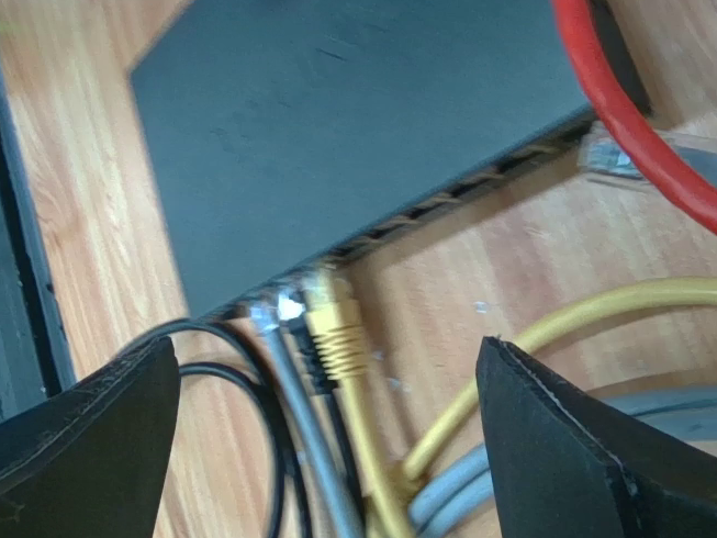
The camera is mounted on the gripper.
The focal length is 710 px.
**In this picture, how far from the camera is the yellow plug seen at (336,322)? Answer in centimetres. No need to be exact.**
21 centimetres

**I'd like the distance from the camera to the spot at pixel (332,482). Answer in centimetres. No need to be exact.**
21 centimetres

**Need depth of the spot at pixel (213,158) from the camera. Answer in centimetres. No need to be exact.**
23 centimetres

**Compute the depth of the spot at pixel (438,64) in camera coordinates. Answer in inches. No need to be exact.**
7 inches

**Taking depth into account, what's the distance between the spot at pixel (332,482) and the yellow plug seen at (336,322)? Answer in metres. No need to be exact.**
0.05 metres

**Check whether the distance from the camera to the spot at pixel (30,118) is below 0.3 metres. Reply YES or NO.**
NO

